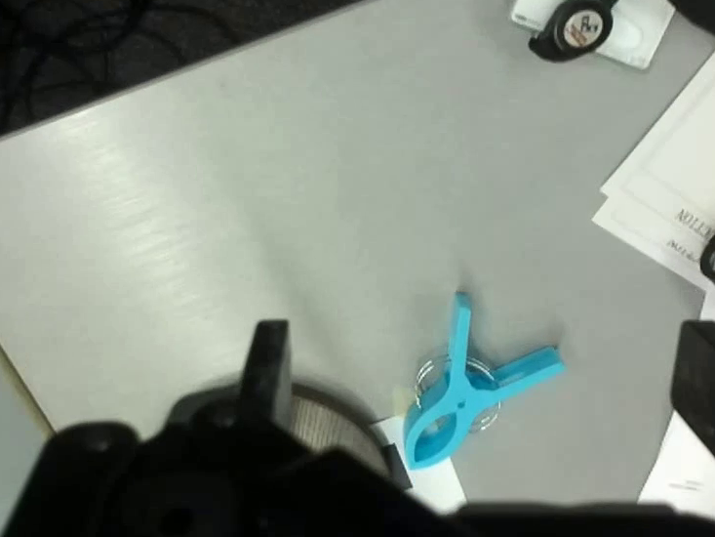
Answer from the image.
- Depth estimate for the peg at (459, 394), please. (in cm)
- The peg at (459, 394) sits about 45.3cm away.
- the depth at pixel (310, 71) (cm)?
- I'd estimate 39.7cm.
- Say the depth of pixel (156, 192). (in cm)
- 42.5cm, roughly.
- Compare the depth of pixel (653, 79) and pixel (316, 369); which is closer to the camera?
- It's pixel (653, 79).
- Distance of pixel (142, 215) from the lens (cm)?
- Close to 43.1cm.
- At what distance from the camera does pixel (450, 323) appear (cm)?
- It's roughly 45.7cm from the lens.
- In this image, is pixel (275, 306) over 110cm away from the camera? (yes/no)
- No.
